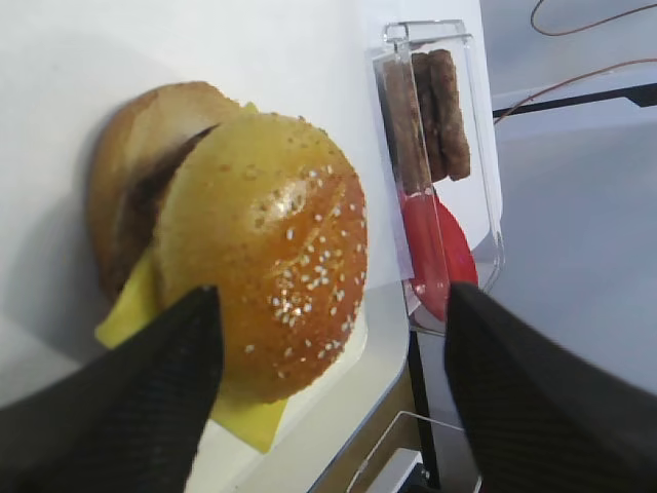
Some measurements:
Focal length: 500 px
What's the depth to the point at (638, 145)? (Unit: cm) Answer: 142.2 cm
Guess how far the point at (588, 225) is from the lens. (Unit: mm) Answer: 1573 mm
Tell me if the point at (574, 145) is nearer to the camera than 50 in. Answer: No
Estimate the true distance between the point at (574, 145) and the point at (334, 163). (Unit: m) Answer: 1.542 m
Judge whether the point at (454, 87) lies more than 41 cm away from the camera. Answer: No
